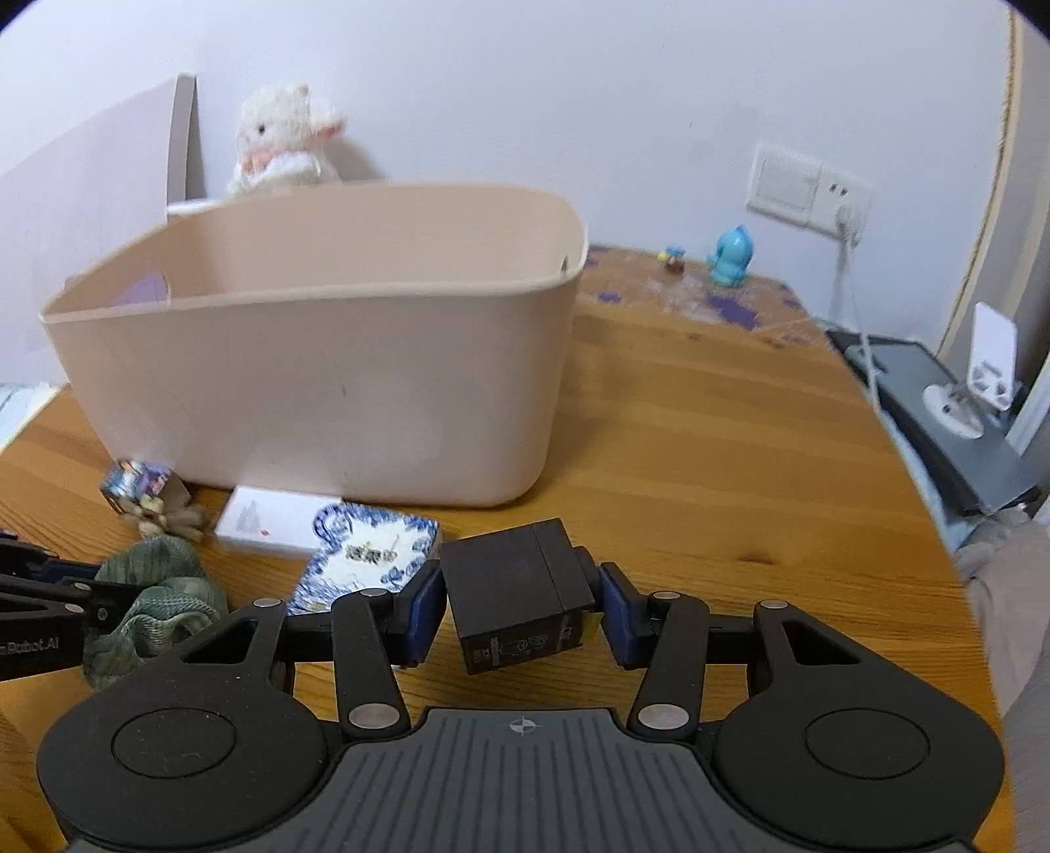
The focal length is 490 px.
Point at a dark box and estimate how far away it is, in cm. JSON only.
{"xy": [519, 590], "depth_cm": 12.2}
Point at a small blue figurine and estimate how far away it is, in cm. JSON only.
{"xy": [734, 250], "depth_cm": 46.8}
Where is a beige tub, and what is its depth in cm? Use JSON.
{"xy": [366, 342], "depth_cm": 15.5}
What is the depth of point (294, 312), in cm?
14.4
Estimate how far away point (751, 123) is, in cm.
42.5
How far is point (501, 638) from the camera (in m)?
0.12
